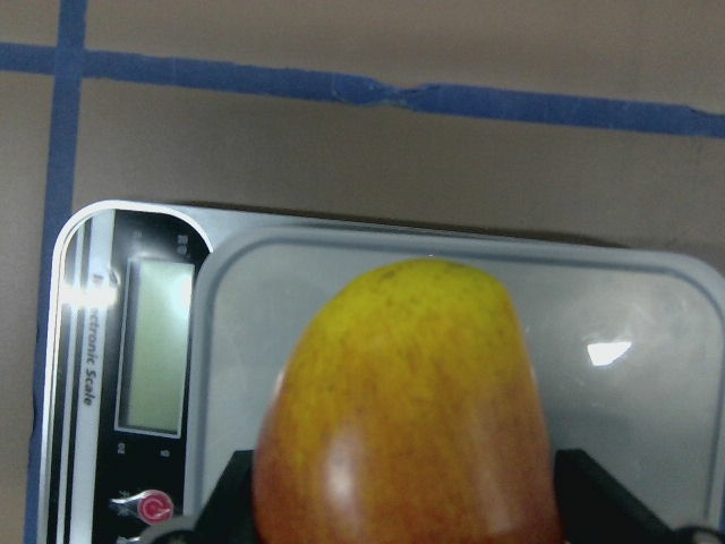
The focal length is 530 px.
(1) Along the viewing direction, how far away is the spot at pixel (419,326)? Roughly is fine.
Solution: I'd say 0.12 metres.
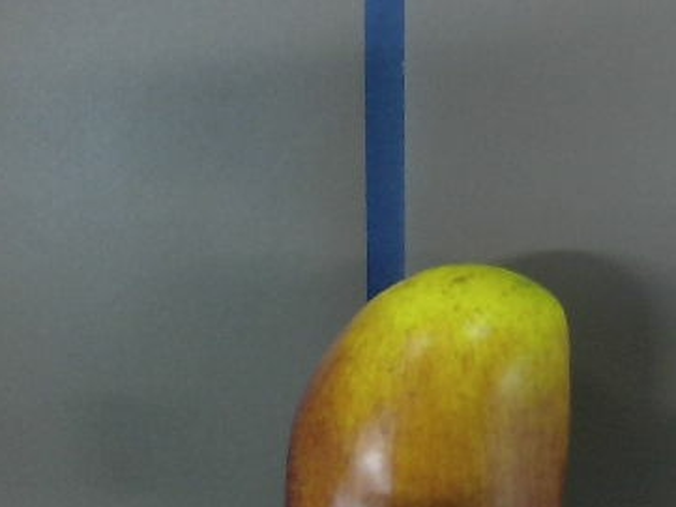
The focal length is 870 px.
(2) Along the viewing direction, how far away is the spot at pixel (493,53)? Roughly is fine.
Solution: I'd say 0.21 metres.
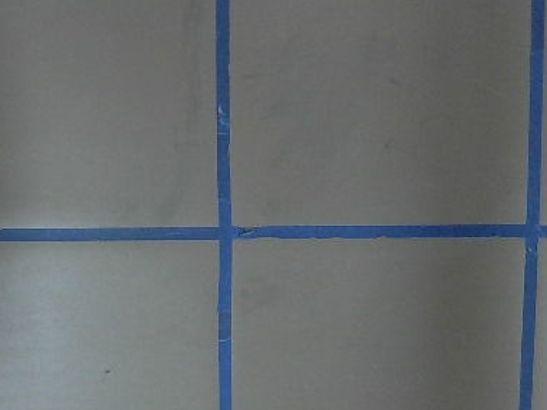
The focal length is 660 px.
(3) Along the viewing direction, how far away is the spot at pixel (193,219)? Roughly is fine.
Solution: I'd say 0.51 metres.
